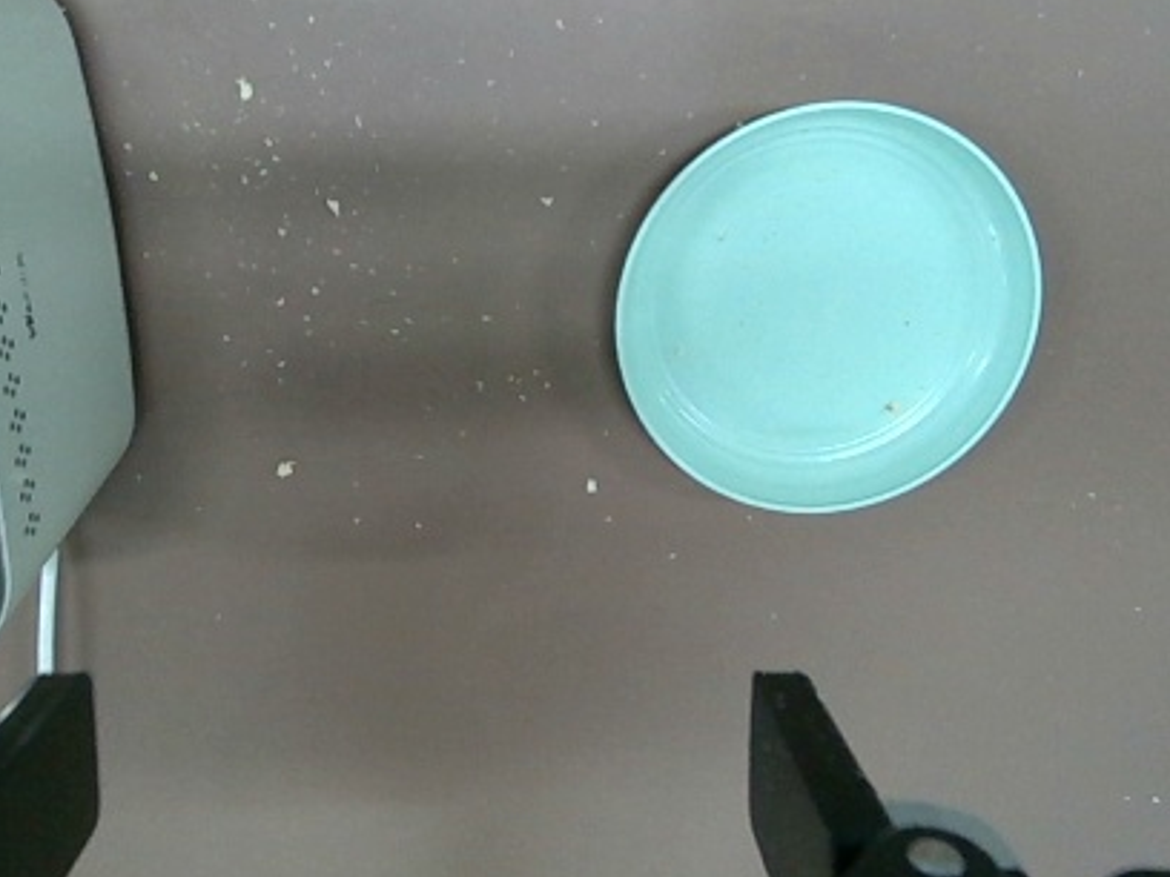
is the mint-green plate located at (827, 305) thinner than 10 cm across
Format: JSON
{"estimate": false}
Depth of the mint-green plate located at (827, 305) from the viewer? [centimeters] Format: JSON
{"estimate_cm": 53.0}
